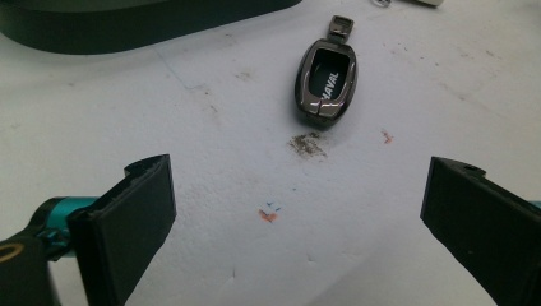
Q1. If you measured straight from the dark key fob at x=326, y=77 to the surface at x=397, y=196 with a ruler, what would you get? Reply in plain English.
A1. In the real scene, the dark key fob at x=326, y=77 and the surface at x=397, y=196 are separated by 9.5 cm, point to point.

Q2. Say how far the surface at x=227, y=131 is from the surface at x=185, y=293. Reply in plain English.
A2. The straight-line distance between the surface at x=227, y=131 and the surface at x=185, y=293 is 9.1 cm.

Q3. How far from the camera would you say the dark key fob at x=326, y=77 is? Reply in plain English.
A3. The dark key fob at x=326, y=77 is at a depth of 19.8 cm.

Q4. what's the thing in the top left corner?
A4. Part of a dark, curved-edged object

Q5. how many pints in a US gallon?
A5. 8 pints

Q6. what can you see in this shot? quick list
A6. Key fob, gripper jaws, marked white surface, dark curved object

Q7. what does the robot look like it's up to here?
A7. Probably reaching to pick up the key fob

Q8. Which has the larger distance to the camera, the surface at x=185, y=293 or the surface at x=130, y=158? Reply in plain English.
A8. For the surface at x=185, y=293 versus the surface at x=130, y=158, the deeper object is the surface at x=130, y=158.

